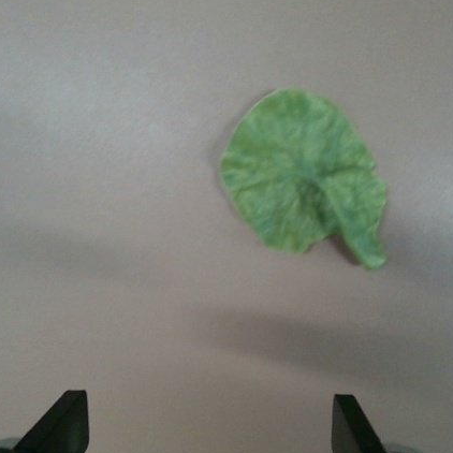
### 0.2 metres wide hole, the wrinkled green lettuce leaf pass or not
yes

